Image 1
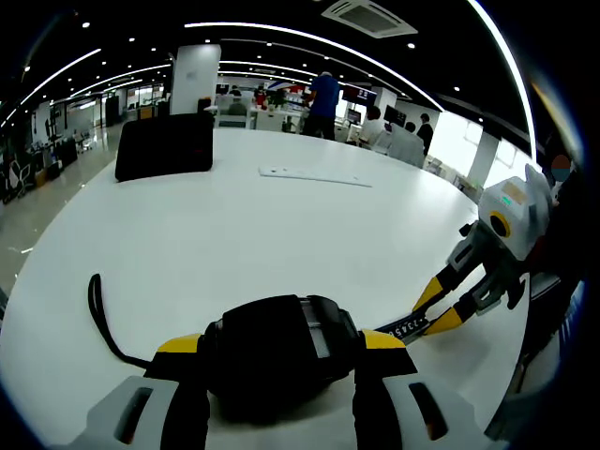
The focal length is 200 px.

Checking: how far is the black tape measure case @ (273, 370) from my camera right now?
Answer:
6.7 centimeters
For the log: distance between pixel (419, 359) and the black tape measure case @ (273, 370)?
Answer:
17.1 centimeters
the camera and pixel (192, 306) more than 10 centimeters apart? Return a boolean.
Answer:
true
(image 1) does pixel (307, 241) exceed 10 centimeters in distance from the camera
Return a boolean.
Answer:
true
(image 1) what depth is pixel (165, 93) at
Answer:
355.1 centimeters
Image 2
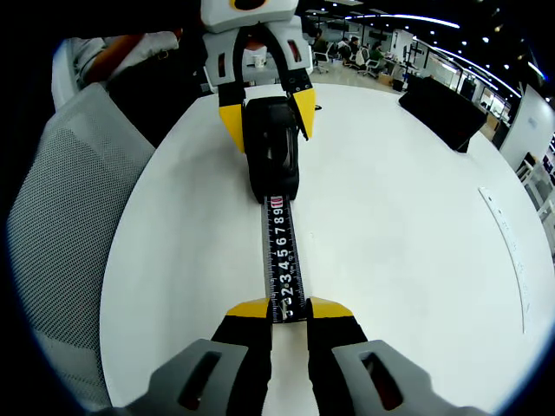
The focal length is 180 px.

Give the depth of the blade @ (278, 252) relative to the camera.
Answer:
13.6 centimeters
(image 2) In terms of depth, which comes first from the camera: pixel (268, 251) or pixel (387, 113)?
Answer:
pixel (268, 251)
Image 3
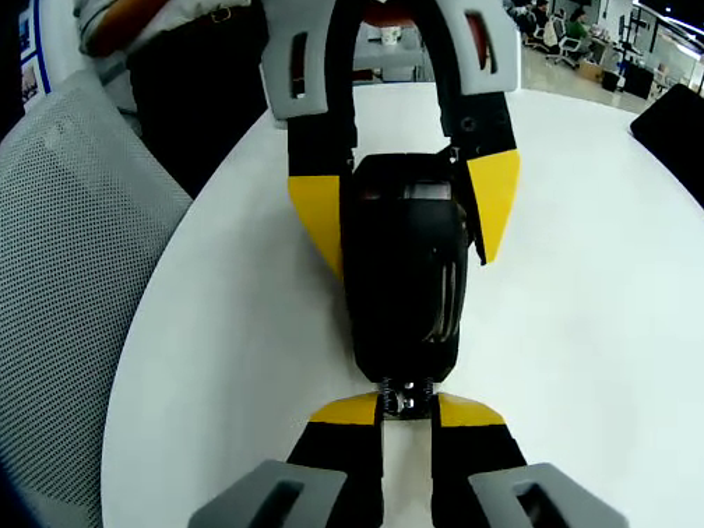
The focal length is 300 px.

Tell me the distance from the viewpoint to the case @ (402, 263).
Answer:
9.2 centimeters
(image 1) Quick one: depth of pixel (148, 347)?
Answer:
11.5 centimeters
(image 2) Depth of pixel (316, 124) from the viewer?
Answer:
27.4 centimeters
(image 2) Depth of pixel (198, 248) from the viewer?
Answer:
15.2 centimeters
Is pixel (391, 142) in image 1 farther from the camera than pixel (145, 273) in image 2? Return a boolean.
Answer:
true
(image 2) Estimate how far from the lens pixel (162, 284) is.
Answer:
13.0 centimeters
